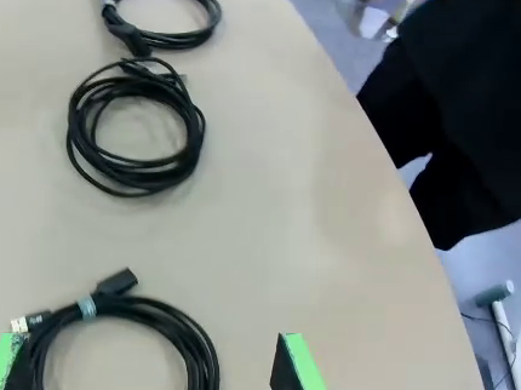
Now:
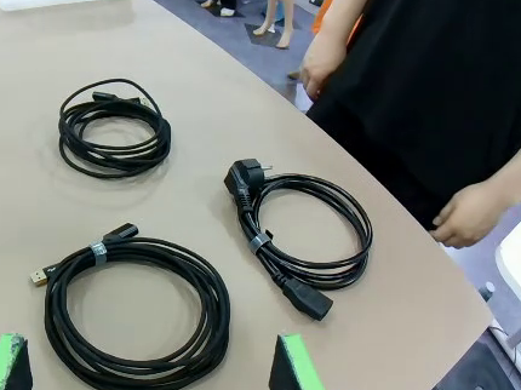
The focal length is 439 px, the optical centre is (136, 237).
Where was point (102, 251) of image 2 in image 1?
[91, 310]
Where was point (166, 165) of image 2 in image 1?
[190, 182]
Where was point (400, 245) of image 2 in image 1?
[426, 328]
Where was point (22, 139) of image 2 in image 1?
[25, 118]
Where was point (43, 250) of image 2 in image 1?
[29, 287]
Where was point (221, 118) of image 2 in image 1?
[270, 114]
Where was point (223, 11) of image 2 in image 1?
out of view
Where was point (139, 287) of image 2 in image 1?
[128, 353]
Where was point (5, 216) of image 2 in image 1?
out of view
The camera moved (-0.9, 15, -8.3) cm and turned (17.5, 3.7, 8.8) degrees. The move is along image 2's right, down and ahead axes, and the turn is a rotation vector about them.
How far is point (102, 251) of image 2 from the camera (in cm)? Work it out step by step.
In image 1: (91, 310)
Lens distortion: small
Corrected for the turn = (91, 310) rotated by (-17.5, -3.7, -8.8) degrees = (80, 470)
Disparity in y = 470 - 251 = 219 px
Pixels from centre = 470 - 237 = 233 px
Depth = (focal length * move down - pixels from centre * move ahead) / disparity = (439 * 15 - 233 * (-8.3)) / 219 = (6585 - (-1933.9)) / 219 = 8518.9 / 219 = 38.9 cm
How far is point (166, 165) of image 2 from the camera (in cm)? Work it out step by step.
In image 1: (190, 182)
Lens distortion: small
Corrected for the turn = (190, 182) rotated by (-17.5, -3.7, -8.8) degrees = (163, 311)
Disparity in y = 311 - 165 = 146 px
Pixels from centre = 311 - 237 = 74 px
Depth = (focal length * move down - pixels from centre * move ahead) / disparity = (439 * 15 - 74 * (-8.3)) / 146 = (6585 - (-614.2)) / 146 = 7199.2 / 146 = 49.3 cm
